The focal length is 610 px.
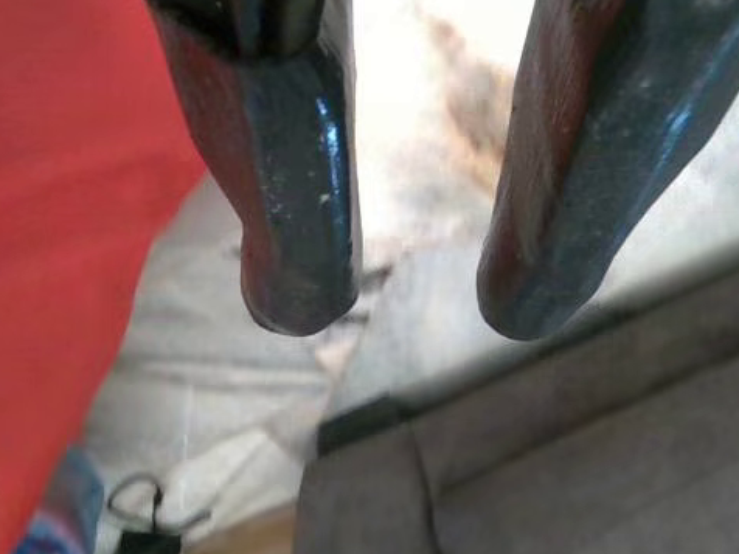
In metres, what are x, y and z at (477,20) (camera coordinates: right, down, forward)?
(0.108, -0.257, 0.631)

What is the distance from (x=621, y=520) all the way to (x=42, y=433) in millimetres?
536

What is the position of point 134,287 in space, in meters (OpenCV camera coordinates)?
(-0.167, 0.008, 0.436)

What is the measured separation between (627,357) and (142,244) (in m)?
0.621

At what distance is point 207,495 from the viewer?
984mm

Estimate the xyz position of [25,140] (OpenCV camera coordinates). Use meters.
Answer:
(-0.191, -0.076, 0.343)

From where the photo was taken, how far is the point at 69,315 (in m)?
0.360

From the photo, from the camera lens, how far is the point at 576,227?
0.068 m

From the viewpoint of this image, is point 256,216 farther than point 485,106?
No

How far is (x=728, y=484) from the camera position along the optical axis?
58.6 cm

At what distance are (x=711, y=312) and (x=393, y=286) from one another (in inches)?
16.22

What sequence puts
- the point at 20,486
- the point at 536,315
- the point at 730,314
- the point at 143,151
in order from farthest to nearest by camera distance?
1. the point at 730,314
2. the point at 143,151
3. the point at 20,486
4. the point at 536,315

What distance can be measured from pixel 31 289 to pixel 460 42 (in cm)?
48.0

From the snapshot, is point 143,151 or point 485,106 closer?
point 143,151

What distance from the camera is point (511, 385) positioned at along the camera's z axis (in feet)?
2.680

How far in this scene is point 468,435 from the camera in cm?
78.9

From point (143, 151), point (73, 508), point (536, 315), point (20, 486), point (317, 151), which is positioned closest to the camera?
point (317, 151)

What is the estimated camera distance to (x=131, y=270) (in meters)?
0.428

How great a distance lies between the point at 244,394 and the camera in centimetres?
87.0

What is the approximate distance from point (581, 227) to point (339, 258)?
28 millimetres

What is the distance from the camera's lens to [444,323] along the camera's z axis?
86.0 cm

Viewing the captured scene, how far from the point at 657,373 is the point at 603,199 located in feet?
2.588

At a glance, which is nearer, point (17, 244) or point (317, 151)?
point (317, 151)
